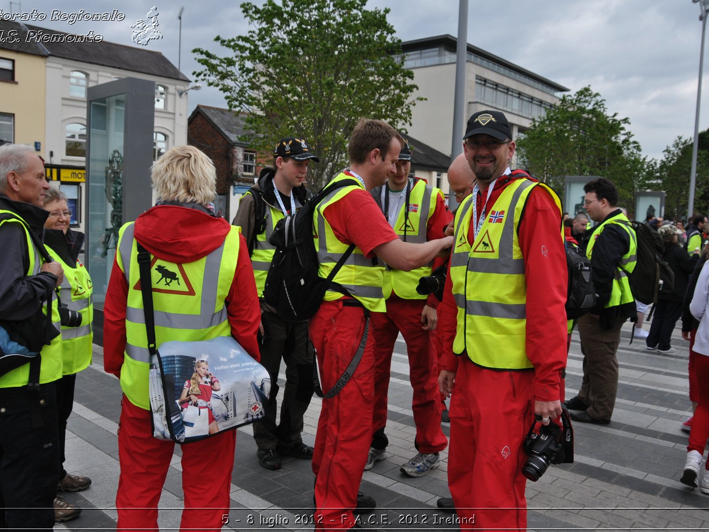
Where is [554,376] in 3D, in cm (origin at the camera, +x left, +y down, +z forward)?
(-88, 49, 256)

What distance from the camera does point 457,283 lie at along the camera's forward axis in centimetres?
305

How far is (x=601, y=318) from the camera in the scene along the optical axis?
5655 millimetres

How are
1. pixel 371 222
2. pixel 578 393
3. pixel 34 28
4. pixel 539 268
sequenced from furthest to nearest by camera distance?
pixel 34 28
pixel 578 393
pixel 371 222
pixel 539 268

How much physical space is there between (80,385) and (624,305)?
18.6 ft

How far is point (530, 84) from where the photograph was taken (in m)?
61.1

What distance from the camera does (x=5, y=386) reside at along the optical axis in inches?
110

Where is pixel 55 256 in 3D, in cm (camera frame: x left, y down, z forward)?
(177, -5, 343)

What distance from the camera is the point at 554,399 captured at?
8.37ft

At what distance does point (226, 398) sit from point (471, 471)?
4.32 feet

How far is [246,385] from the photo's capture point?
262 centimetres

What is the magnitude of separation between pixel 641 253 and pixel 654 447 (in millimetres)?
1970

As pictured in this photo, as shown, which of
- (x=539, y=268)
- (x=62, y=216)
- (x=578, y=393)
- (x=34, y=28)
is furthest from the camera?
(x=34, y=28)

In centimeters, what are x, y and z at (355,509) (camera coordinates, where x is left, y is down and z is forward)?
(0, 151, 359)

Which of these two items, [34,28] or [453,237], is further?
[34,28]

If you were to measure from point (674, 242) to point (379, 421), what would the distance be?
7.83 metres

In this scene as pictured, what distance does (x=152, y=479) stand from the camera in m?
2.68

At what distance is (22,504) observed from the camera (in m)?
2.75

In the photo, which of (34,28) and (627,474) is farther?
(34,28)

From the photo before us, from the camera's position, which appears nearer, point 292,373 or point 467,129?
point 467,129

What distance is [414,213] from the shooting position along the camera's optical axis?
4.54 metres

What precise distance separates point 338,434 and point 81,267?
2074mm

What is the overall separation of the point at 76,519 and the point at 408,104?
61.0 feet
